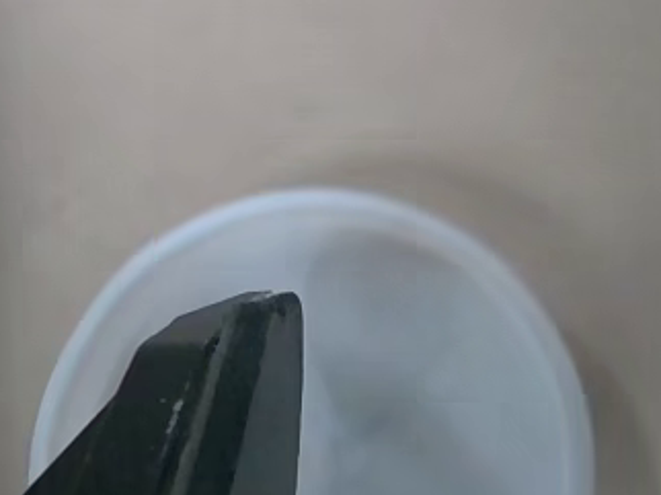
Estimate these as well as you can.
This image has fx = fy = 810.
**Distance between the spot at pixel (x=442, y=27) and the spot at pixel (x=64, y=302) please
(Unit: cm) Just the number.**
6.1

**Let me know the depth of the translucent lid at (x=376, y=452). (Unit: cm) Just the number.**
10.0

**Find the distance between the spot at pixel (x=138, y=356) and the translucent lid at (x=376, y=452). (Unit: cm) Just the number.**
3.4

